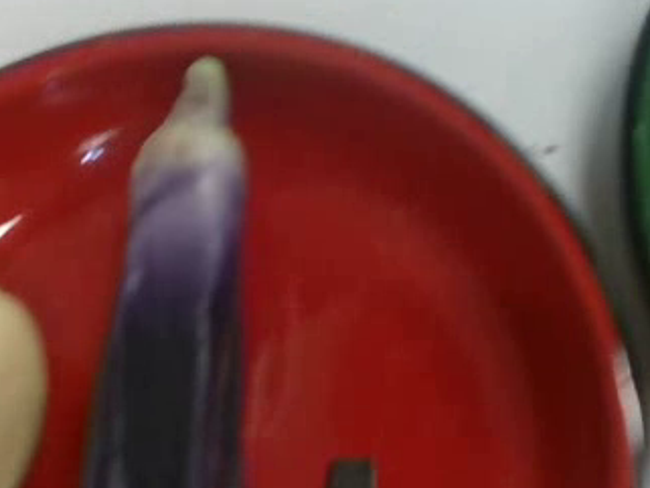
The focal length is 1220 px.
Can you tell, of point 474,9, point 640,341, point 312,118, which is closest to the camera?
point 640,341

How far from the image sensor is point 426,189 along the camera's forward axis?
32.9 cm

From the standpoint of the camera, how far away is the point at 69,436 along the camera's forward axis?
342mm

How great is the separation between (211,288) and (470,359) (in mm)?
70

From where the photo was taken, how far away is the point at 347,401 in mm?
327

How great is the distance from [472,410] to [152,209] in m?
0.10

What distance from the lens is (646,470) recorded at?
280 mm

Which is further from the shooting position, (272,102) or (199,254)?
(272,102)

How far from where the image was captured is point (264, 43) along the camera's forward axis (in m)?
0.33

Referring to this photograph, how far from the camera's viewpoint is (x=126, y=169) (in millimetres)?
360

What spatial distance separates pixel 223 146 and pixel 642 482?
0.453ft

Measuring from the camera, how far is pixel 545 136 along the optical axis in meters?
0.35

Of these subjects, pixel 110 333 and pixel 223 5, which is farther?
pixel 223 5

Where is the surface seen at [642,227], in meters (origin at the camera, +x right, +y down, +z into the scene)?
(0.078, -0.004, 0.297)

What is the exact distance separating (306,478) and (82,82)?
0.12 metres

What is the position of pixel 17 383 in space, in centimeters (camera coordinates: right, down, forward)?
(-7.6, 3.5, 31.2)

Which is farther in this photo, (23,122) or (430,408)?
(23,122)

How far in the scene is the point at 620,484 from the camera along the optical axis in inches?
10.80

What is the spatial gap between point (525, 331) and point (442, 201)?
4.2cm

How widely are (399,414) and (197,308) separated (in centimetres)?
6.0

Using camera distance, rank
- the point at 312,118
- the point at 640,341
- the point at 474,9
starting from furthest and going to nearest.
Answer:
the point at 474,9
the point at 312,118
the point at 640,341

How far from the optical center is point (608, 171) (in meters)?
0.34

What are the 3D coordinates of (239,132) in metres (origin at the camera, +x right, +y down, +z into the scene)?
(-0.024, -0.031, 0.347)
